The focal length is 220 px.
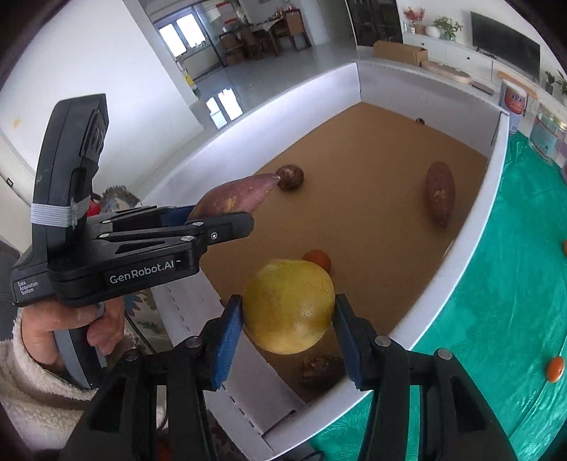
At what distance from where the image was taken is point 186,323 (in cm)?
15.8

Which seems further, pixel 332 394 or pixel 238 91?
pixel 238 91

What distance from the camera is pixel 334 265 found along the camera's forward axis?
0.224 meters

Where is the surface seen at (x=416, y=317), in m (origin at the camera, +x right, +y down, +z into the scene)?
(0.068, 0.039, 0.095)

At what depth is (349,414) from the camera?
14.9 cm

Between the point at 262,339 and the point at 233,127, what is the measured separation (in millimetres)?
247

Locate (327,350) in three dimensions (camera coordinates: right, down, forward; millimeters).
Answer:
(38, 99, 183)

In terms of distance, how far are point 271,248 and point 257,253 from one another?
0.69 inches

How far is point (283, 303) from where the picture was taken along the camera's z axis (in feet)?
0.306

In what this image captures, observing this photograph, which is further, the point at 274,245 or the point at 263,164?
the point at 263,164

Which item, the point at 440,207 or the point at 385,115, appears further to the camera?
the point at 385,115

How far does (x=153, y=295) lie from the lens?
0.572 feet

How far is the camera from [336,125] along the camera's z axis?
1.095 ft

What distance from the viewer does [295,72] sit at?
2.014 metres

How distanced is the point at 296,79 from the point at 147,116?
1.561 meters

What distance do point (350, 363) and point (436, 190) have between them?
210 mm

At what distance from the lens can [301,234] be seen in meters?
0.253
